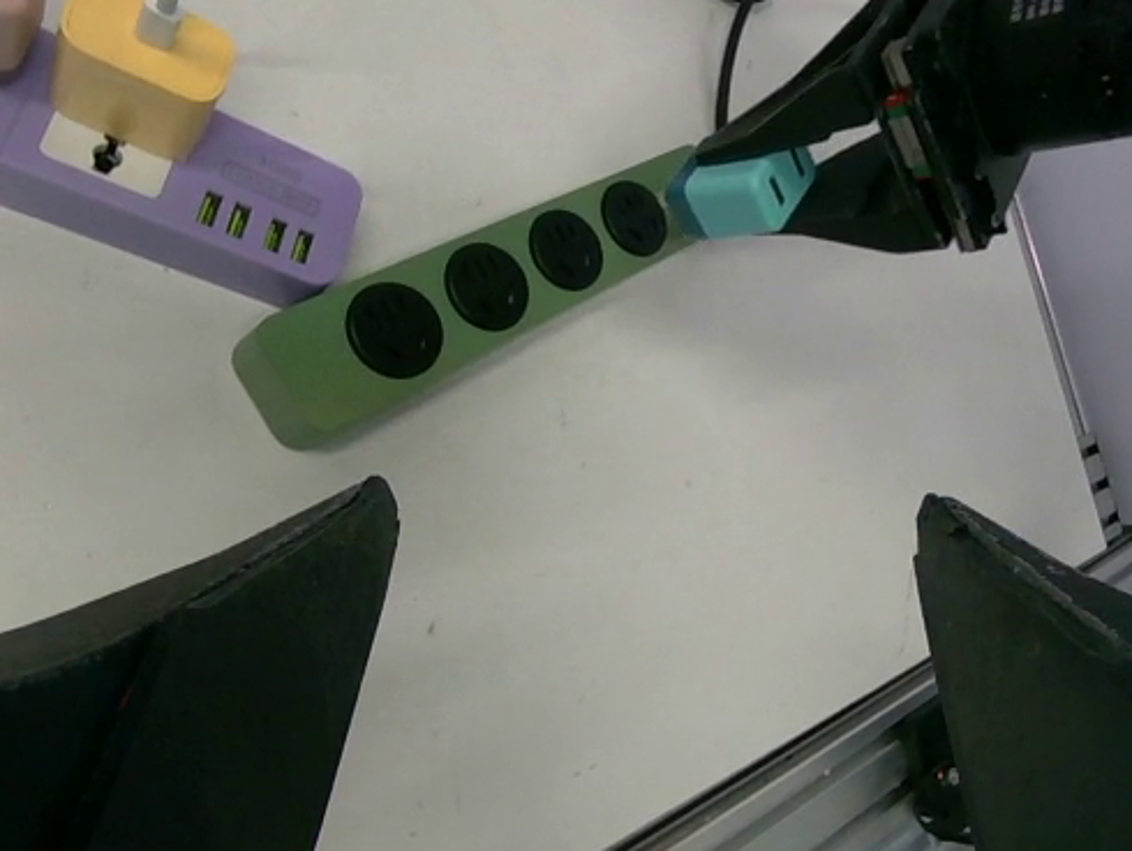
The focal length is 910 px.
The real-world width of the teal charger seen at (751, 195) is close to 2.6 cm.
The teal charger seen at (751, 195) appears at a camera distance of 32.6 cm.
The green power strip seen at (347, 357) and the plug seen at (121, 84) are 10.7 cm apart.
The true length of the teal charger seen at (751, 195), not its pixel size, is 5.3 cm.
